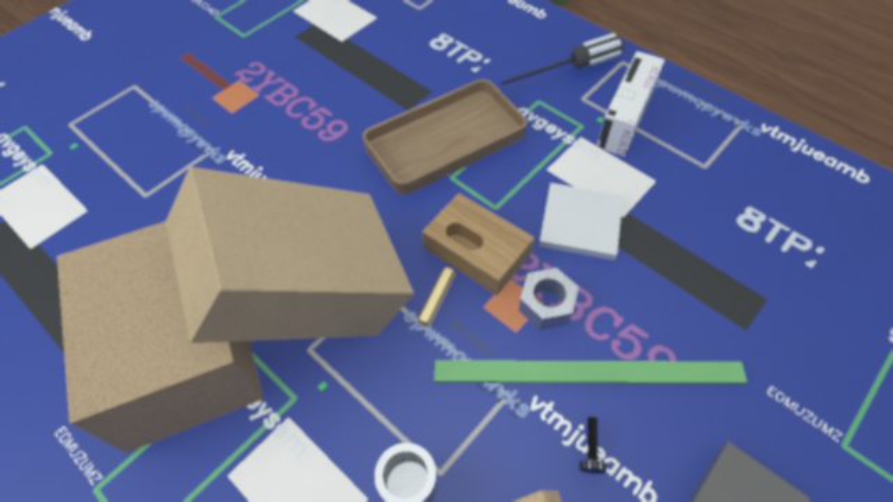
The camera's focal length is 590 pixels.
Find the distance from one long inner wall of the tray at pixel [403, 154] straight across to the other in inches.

2.3 inches.

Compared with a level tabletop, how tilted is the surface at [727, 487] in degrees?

0°.

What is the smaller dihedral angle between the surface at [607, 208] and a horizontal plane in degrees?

0°.

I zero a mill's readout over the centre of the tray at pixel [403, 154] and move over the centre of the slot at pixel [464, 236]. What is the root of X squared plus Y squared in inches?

4.1 inches.

